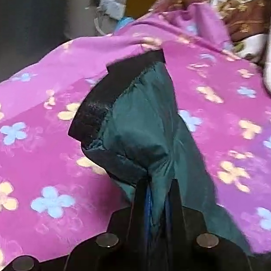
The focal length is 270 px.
camera range to point x=42, y=269: 7.0 centimetres
dist point x=248, y=8 to point x=189, y=249: 72.4 centimetres
Distance (point x=79, y=270, point x=112, y=141): 6.1 centimetres
depth excess of point x=112, y=141 over point x=79, y=270: 5.1 centimetres
